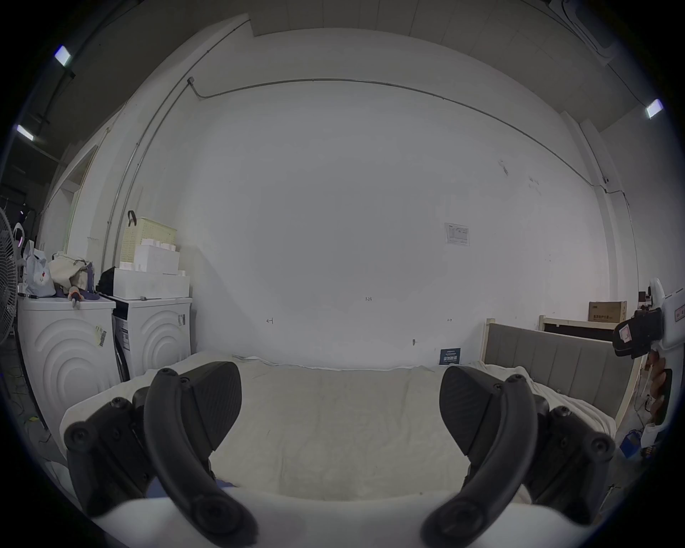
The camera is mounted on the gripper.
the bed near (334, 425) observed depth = 58.6 centimeters
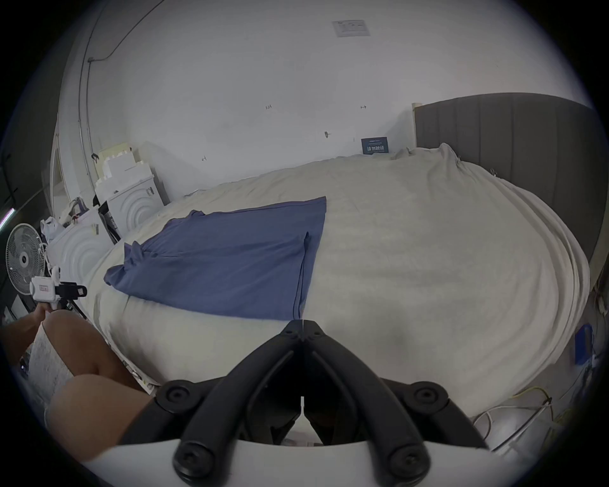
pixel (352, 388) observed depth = 5.0 centimeters
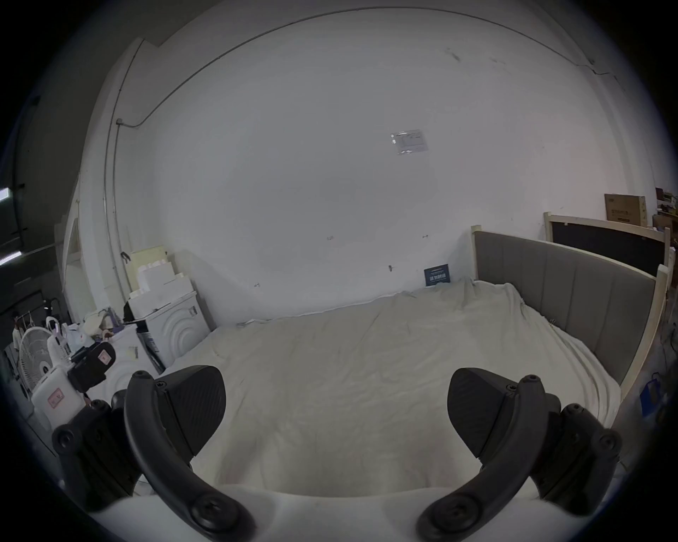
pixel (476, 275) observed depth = 110.1 centimeters
